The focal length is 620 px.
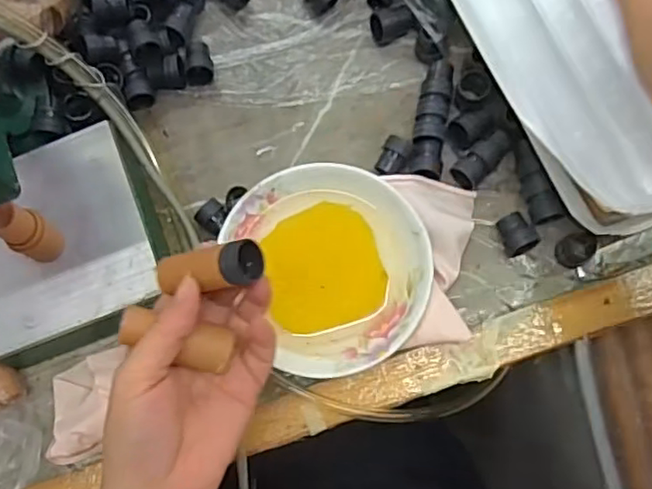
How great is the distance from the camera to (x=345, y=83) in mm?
457

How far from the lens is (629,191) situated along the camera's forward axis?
14.57 inches

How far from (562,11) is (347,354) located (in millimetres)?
245

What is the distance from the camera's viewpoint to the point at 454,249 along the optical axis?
0.409 m

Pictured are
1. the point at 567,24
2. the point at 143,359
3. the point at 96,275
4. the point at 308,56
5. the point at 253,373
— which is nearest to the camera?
the point at 143,359

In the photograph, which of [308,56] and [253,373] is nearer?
[253,373]

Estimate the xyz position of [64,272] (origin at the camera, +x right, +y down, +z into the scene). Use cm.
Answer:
(-16.3, 1.7, 37.2)

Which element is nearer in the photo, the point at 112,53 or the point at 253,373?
the point at 253,373

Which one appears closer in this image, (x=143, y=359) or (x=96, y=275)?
(x=143, y=359)

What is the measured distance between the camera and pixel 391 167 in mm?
427

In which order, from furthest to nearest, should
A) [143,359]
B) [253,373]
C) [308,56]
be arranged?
[308,56], [253,373], [143,359]

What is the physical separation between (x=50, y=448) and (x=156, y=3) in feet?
1.038

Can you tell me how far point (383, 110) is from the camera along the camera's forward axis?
0.451m

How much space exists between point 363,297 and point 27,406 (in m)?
0.238

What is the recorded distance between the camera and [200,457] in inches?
11.55

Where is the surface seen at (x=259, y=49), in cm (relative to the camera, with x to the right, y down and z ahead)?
(-5.0, -13.7, 46.5)

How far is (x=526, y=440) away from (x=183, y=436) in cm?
52.9

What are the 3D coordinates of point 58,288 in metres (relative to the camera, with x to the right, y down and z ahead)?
(-0.166, 0.027, 0.370)

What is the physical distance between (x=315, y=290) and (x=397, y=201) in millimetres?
75

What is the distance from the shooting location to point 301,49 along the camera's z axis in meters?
0.466

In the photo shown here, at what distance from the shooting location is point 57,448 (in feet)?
1.236

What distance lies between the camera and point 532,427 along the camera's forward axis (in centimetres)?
70.9

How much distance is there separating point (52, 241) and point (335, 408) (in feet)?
0.653
